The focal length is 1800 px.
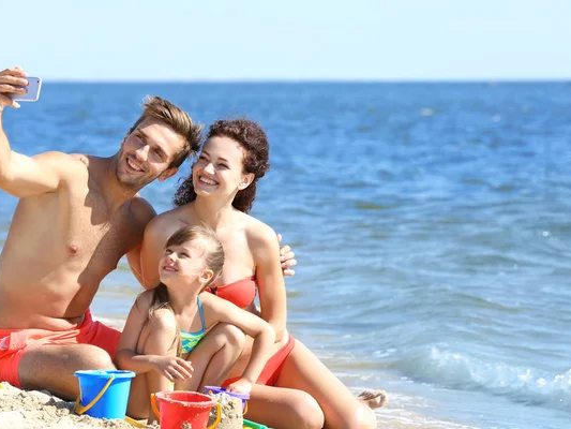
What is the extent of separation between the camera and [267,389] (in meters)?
8.65

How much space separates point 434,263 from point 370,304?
3.48m

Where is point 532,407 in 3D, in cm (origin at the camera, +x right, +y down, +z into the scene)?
(153, 119, 1114)

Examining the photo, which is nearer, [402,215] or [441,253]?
[441,253]

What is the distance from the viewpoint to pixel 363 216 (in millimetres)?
26149

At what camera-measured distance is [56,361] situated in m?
8.35

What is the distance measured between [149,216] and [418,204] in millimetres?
19460

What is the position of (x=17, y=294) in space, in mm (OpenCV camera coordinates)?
(-1264, 377, 8463)

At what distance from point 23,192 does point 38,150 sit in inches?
1569

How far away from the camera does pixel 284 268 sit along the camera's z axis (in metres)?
9.42

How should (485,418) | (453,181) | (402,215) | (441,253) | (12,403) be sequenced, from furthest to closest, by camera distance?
(453,181) > (402,215) > (441,253) > (485,418) > (12,403)

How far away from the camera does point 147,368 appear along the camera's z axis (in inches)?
309

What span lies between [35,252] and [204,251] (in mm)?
813

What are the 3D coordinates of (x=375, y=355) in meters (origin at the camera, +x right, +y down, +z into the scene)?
(0.65, 1.02, 12.94)

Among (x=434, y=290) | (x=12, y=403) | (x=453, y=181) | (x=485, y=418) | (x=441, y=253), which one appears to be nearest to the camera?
(x=12, y=403)

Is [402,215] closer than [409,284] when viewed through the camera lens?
No

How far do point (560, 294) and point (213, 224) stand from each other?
8.39 m

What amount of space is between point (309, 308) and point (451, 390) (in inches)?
157

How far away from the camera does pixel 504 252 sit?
2041 cm

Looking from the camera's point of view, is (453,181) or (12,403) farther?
(453,181)

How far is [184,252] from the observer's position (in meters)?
8.14

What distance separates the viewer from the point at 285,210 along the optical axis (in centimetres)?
2667

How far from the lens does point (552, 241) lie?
71.3 ft
